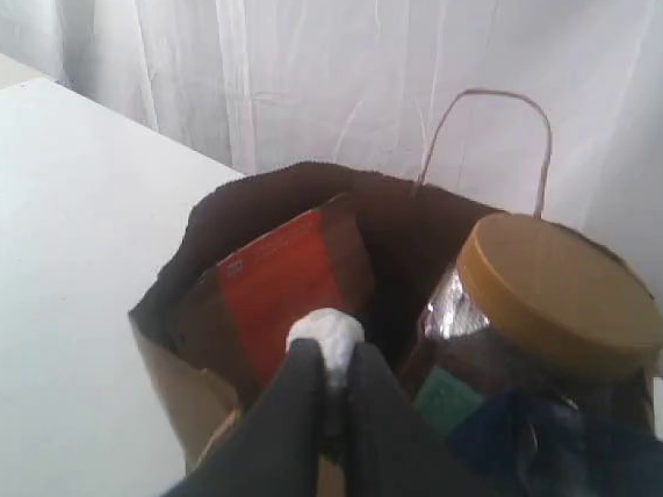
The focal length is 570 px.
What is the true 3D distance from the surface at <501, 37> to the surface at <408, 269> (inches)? It's about 13.0 in.
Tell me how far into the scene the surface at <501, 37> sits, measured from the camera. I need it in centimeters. The depth is 56.5 cm.
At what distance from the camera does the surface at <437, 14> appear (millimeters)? Maybe 594 mm.
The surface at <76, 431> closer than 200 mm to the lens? No.
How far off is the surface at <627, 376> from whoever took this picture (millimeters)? I'd say 209 mm.
